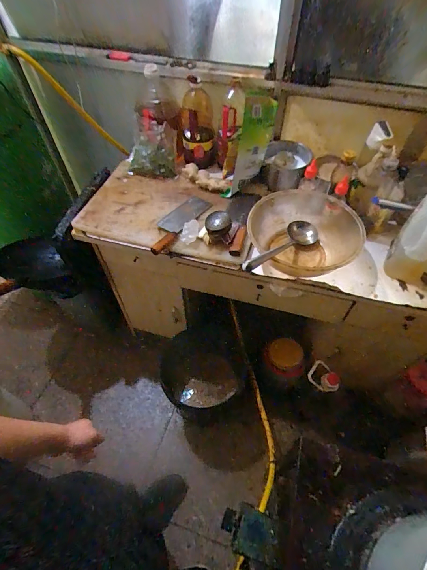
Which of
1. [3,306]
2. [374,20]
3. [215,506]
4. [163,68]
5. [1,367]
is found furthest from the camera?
[3,306]

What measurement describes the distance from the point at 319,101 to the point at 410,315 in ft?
2.29

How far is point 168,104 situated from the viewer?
0.98 m

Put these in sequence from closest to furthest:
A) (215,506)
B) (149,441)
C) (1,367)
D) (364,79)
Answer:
1. (364,79)
2. (215,506)
3. (149,441)
4. (1,367)

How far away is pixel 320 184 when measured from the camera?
3.324 ft

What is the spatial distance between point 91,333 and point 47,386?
1.059 ft

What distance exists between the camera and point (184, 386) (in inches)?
51.51

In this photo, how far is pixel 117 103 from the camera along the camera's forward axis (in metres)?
1.08

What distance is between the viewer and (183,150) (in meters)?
1.07

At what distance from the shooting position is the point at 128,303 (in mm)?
1292

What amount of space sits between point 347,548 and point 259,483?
2.264ft

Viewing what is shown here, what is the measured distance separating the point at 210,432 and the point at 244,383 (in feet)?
0.84

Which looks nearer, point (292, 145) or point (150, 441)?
point (292, 145)

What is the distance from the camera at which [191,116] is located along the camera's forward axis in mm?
1011

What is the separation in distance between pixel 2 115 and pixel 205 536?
1638mm

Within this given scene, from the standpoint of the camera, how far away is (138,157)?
3.505ft

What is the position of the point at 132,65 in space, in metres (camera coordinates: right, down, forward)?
(-0.267, -0.724, 1.013)

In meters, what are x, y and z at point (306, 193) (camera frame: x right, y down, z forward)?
(0.267, -0.264, 0.884)

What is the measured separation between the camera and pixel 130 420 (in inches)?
53.66

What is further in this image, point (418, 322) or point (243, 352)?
point (243, 352)

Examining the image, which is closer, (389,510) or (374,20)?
(389,510)

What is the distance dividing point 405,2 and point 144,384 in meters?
1.57

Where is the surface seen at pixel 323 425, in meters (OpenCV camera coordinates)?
(0.453, 0.581, 1.267)
